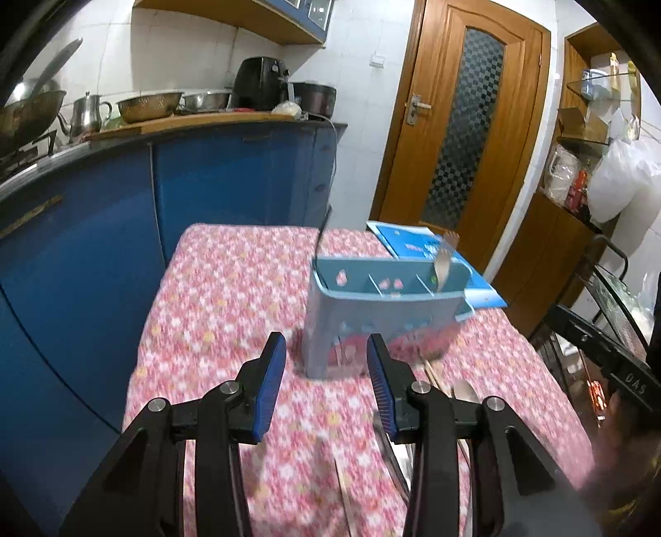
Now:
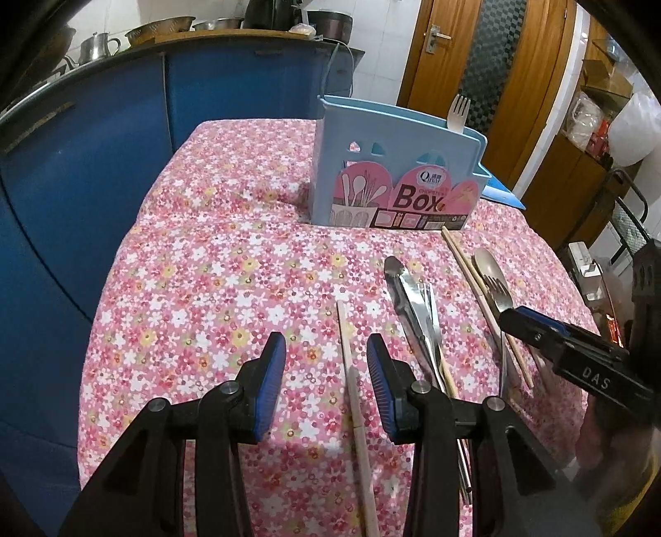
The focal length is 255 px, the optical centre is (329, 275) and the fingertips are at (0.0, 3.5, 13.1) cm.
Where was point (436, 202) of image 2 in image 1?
[419, 350]
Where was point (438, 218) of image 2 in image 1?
[421, 357]
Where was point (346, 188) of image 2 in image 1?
[339, 355]
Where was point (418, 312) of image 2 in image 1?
[401, 463]
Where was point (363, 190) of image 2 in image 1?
[353, 355]
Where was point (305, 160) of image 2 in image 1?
[296, 294]
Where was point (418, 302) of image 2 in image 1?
[401, 457]
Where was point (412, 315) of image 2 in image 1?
[396, 464]
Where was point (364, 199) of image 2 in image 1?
[354, 361]
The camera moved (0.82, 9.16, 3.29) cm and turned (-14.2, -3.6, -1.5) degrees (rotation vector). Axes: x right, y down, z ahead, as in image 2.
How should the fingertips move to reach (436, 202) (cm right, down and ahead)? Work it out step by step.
Match in image 1: (419, 350)
Lens distortion: too large to triangulate
Depth by eye: about 22.8 cm
Right of the camera: about 10.5 cm
Down from the camera: about -7.3 cm
Offset = (right, down, depth) - fingertips = (10.5, -7.3, 22.8) - (0.0, 3.5, 13.1) = (10.5, -10.8, 9.7) cm
Is that point where the fingertips would close? no
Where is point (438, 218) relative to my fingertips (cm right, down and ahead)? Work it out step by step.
Match in image 1: (421, 357)
Lens distortion: too large to triangulate
Depth by eye: about 24.9 cm
Right of the camera: about 11.6 cm
Down from the camera: about -6.1 cm
Offset = (right, down, depth) - fingertips = (11.6, -6.1, 24.9) - (0.0, 3.5, 13.1) = (11.6, -9.6, 11.8) cm
Is that point where the fingertips would close? no
